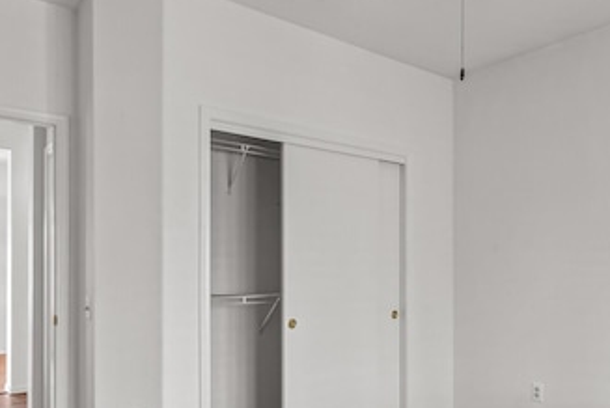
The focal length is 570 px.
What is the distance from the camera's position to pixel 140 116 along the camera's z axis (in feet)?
10.3

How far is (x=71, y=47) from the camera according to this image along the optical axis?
3532 mm

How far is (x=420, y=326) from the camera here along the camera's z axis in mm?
4011

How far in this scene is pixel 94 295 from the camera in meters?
3.09

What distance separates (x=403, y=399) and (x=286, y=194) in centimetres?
171

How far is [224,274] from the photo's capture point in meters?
3.97

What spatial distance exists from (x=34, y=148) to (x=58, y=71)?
1538 millimetres

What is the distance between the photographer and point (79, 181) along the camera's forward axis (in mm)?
3372

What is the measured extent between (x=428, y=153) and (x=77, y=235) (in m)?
2.40

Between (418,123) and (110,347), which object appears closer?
(110,347)

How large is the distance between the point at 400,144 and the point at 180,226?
172cm

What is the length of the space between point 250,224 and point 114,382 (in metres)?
1.48

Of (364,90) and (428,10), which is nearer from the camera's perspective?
(428,10)

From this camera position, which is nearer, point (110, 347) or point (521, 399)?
point (110, 347)

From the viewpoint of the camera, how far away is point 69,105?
3480 millimetres

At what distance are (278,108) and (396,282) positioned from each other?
58.4 inches

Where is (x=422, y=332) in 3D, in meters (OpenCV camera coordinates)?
(0.87, 0.95, 4.02)

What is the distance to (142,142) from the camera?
3.13 metres

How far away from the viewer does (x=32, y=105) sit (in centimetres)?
339

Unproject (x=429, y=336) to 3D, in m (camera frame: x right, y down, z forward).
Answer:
(0.93, 0.99, 4.05)

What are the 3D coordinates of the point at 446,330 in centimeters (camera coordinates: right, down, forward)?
(108, 97, 413)
